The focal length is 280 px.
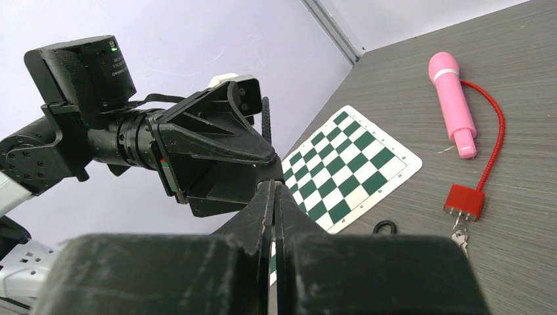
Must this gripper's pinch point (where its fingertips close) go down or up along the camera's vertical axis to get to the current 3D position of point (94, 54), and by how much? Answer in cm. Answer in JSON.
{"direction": "up", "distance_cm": 10.2}

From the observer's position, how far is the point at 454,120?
389mm

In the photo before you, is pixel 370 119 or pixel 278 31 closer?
pixel 370 119

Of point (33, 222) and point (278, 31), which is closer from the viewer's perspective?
point (33, 222)

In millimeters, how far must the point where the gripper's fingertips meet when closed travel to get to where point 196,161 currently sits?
108

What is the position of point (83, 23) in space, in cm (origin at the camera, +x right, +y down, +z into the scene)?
(-42.5, -29.0, 60.6)

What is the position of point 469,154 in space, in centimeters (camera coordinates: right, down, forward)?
(23.8, -0.5, 35.5)

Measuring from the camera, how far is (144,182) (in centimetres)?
69.6

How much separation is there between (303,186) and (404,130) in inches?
8.97

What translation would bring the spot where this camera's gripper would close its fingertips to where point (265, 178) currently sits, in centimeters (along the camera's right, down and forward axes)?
(-0.6, -0.5, 2.0)

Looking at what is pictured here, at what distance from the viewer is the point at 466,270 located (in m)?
0.032

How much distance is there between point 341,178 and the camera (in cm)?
53.0

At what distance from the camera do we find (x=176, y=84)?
2.304 feet

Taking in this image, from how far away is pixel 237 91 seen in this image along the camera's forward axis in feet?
0.876

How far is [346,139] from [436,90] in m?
0.197

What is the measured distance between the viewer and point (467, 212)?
0.305 m

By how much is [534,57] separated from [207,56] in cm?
64.8

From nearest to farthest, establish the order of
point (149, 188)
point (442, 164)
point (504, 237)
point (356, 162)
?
point (504, 237) → point (442, 164) → point (356, 162) → point (149, 188)

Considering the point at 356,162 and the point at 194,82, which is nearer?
the point at 356,162

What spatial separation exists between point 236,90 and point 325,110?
549mm

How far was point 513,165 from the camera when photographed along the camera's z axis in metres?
0.322

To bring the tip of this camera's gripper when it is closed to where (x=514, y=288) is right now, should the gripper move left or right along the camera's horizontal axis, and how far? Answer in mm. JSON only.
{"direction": "right", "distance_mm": 213}

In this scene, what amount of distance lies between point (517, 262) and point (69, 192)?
78.7cm

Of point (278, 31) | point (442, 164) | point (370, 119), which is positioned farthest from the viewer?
point (278, 31)

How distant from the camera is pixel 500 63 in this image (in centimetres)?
43.6

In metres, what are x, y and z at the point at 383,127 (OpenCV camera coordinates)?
(0.198, -0.059, 0.541)

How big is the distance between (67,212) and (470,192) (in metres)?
0.768
